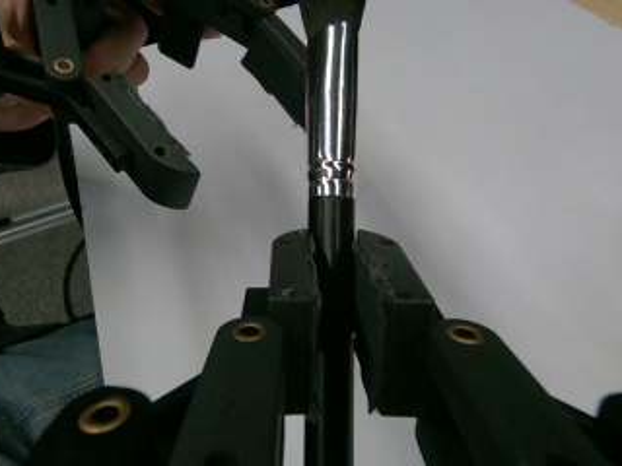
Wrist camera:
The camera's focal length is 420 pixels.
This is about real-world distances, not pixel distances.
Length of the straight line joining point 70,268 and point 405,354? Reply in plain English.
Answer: Going straight from point 70,268 to point 405,354 covers 114.0cm.
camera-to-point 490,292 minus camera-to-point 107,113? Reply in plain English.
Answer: The range offset of point 490,292 beyond point 107,113 is 13.9cm.
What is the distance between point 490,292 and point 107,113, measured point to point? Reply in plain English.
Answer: Point 107,113 lies at a distance from point 490,292 of about 22.7cm.
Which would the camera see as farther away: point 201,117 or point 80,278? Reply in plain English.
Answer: Comparing point 201,117 with point 80,278, the object at greater depth is point 80,278.
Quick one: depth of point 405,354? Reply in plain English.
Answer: In this image, the depth of point 405,354 is roughly 7.3cm.
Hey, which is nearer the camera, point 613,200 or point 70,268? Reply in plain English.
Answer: For point 613,200 versus point 70,268, closer to the camera is point 613,200.
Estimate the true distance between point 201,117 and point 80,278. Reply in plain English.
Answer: The real-world distance between point 201,117 and point 80,278 is approximately 82.0cm.
